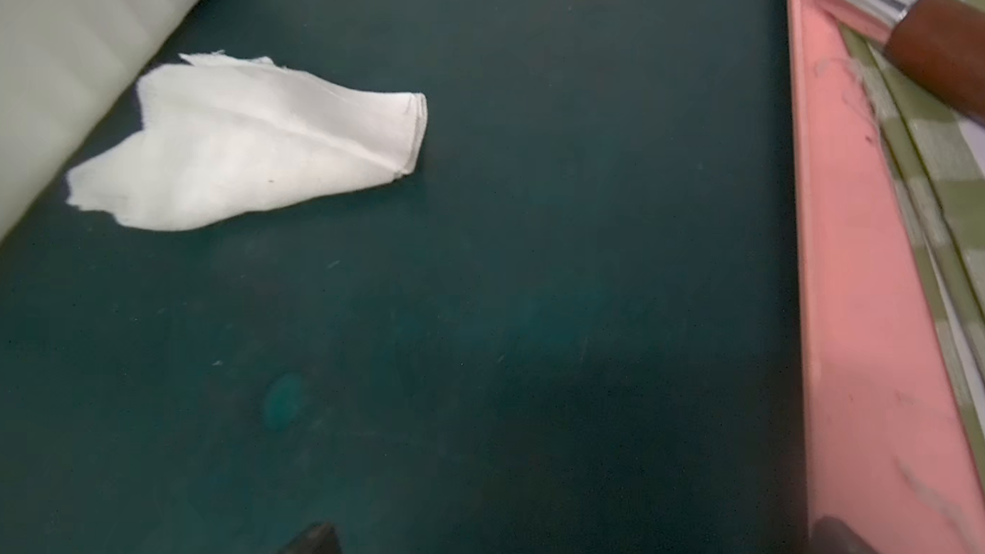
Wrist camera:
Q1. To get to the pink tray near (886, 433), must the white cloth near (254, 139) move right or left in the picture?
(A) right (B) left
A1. A

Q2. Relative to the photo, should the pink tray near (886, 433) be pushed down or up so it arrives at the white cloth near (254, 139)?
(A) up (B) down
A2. A

